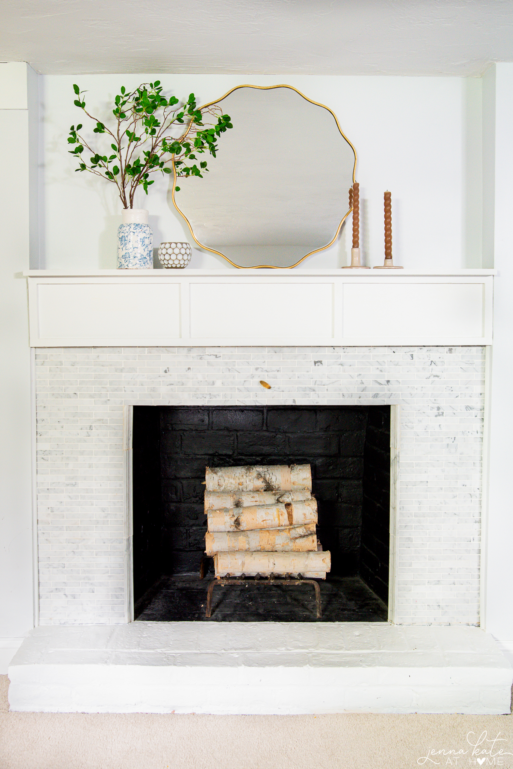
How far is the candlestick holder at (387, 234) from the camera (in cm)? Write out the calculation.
Endpoints: (388, 190), (388, 268)
True span ≈ 31.0 cm
Apparent span = 268 - 190 = 78 px
Focal length ≈ 490 px
Depth = focal length × true span / apparent span = 490 × 31.0 / 78 = 194.7 cm
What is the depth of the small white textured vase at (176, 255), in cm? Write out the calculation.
Endpoints: (157, 253), (191, 253)
True span ≈ 13.4 cm
Apparent span = 191 - 157 = 34 px
Depth = focal length × true span / apparent span = 490 × 13.4 / 34 = 193.1 cm
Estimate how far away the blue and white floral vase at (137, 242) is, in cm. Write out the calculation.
Endpoints: (135, 209), (135, 269)
True span ≈ 23.4 cm
Apparent span = 269 - 209 = 60 px
Depth = focal length × true span / apparent span = 490 × 23.4 / 60 = 191.1 cm
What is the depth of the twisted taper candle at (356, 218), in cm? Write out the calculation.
Endpoints: (355, 182), (355, 247)
True span ≈ 26.4 cm
Apparent span = 247 - 182 = 65 px
Depth = focal length × true span / apparent span = 490 × 26.4 / 65 = 199.0 cm
